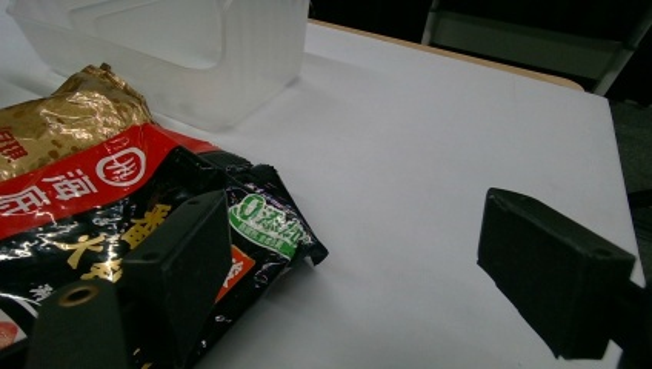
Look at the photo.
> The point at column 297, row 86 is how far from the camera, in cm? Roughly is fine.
32
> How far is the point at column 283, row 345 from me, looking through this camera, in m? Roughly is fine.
0.14
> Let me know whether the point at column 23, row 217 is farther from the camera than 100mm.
yes
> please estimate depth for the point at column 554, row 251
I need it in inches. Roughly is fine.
3
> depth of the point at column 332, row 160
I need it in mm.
240
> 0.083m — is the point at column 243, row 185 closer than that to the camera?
no
